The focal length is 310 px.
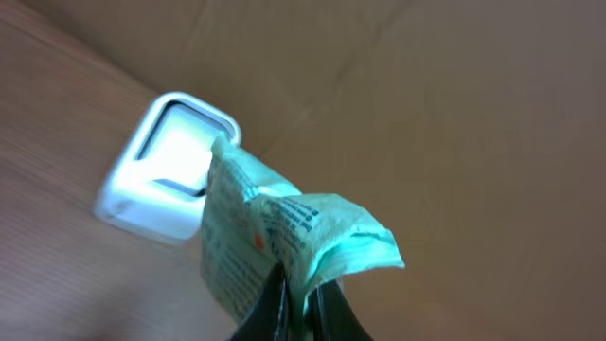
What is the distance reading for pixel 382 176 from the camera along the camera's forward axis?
1.325 ft

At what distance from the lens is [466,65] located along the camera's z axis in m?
0.28

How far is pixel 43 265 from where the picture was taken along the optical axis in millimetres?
254

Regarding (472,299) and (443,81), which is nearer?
(443,81)

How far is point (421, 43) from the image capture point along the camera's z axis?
27.7cm

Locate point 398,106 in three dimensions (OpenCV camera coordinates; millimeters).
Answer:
(104, -67, 327)

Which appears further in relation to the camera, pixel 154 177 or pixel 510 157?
pixel 510 157

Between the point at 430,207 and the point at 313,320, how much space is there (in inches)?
15.28

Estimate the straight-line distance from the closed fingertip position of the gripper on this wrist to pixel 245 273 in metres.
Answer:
0.03

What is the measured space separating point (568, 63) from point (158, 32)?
40.0cm

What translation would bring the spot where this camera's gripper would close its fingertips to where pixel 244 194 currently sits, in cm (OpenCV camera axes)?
(-2.1, -2.5, 2.1)

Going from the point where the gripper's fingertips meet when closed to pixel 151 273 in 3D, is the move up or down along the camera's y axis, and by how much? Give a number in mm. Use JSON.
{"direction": "down", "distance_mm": 66}

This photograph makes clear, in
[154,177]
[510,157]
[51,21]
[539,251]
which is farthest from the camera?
[539,251]

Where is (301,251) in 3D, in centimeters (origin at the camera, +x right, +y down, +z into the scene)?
(0.0, 2.2, 8.3)

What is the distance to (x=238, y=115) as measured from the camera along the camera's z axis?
1.290ft

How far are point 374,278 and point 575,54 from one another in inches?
13.80

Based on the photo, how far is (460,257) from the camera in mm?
474

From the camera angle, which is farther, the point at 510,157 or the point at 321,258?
the point at 510,157

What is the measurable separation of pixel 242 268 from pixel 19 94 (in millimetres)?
338

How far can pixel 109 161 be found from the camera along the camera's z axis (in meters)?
0.32

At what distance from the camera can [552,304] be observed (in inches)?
19.41

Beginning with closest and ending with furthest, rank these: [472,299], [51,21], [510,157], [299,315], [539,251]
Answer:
[299,315]
[510,157]
[51,21]
[539,251]
[472,299]

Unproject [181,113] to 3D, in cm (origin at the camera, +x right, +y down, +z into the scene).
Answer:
(-11.6, -5.5, 30.0)

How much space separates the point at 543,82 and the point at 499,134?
0.202 feet

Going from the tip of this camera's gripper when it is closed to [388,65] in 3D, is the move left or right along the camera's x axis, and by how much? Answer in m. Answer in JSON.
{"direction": "right", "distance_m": 0.087}

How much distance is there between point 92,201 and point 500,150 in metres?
0.42

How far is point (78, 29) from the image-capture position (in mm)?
368
